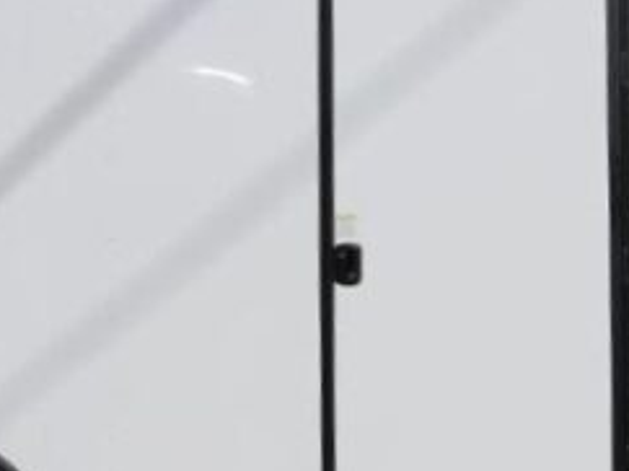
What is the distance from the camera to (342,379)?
13.5 ft

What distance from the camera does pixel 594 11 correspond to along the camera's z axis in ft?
11.9

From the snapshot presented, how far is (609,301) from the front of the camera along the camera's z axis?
3.59m

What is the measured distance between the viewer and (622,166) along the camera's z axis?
11.7ft

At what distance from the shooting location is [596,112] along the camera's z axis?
11.9ft
